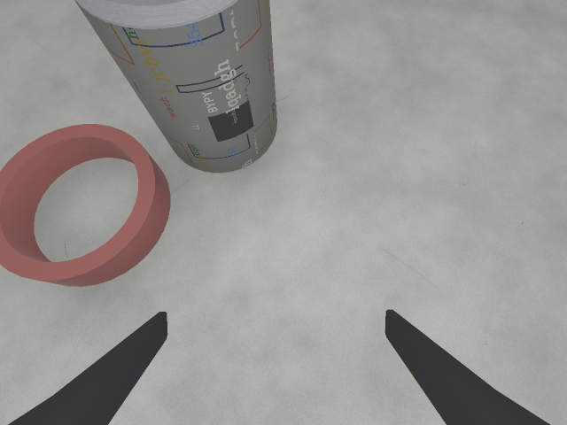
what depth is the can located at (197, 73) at about 121 millimeters
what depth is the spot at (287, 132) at about 211 millimeters
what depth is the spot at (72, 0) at about 263 millimeters
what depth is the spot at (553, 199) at about 189 millimeters
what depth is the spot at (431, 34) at about 240 millimeters
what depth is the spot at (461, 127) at about 209 millimeters
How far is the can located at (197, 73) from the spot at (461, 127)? about 179 millimeters
